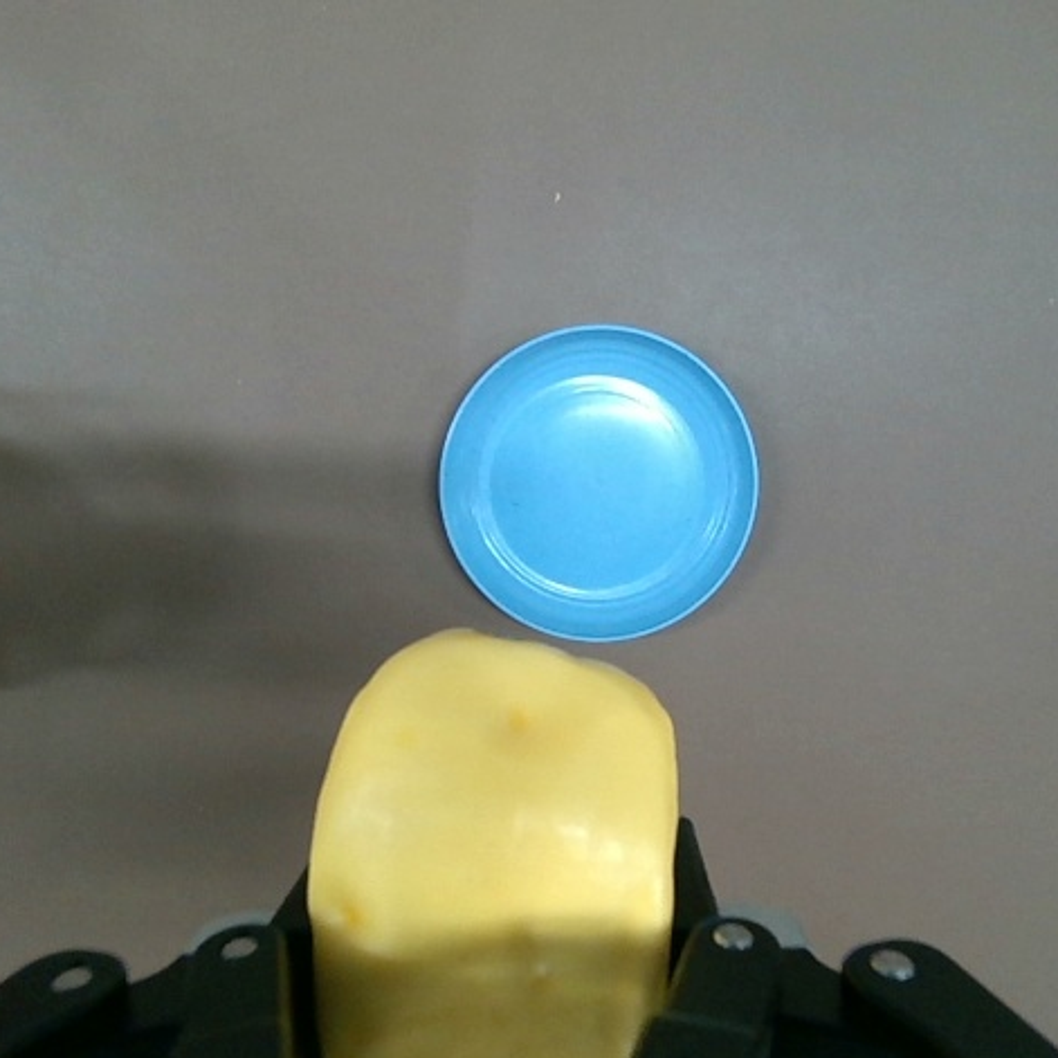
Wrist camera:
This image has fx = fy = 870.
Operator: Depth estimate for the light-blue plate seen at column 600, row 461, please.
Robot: Roughly 55.4 cm.
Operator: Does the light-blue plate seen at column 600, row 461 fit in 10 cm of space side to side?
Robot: No.
